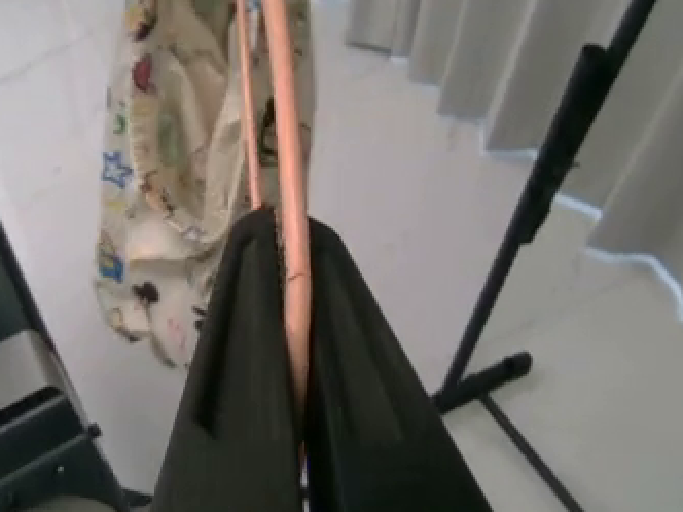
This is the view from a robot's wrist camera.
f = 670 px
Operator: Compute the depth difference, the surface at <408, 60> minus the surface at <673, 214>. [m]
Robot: 0.50
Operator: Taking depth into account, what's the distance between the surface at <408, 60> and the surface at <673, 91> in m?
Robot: 0.80
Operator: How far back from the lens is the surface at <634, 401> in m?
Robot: 1.34
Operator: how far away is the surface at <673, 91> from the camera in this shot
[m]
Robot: 1.34
